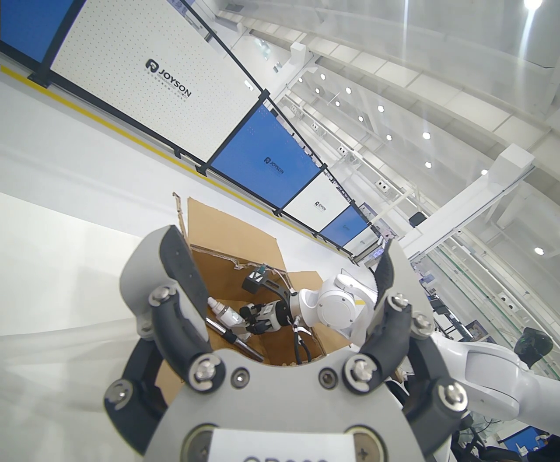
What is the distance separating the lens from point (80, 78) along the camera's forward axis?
4.941 ft

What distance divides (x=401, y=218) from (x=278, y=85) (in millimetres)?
6473

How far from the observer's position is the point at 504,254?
23.099 feet

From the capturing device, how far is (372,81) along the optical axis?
25.733ft

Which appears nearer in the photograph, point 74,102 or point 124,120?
point 74,102

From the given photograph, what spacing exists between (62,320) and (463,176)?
9.38 m

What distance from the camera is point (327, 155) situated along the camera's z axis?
7.97 meters

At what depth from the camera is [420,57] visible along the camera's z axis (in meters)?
6.25

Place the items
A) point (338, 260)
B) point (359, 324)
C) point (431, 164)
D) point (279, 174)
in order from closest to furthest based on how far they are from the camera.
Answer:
point (359, 324), point (279, 174), point (338, 260), point (431, 164)

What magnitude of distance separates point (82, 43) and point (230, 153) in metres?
1.50

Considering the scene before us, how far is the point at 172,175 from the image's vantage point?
2002 mm

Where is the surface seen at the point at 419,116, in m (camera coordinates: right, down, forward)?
(4.958, -4.261, 7.445)

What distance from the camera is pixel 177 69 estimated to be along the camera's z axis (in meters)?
1.74

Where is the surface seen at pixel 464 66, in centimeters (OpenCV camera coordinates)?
(531.4, -488.8, 557.7)

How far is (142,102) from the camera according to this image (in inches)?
71.09

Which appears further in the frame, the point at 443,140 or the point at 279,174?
the point at 443,140

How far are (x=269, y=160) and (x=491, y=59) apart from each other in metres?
7.24

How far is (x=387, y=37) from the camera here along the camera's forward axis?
6.47 m

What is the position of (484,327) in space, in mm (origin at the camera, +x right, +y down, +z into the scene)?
(7064, 3422, 6898)

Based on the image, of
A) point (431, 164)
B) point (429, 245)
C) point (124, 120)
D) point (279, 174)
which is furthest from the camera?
point (431, 164)

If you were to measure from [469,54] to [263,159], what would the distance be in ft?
23.93

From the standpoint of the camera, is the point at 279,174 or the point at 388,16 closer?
the point at 279,174

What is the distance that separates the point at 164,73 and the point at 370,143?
848.8cm
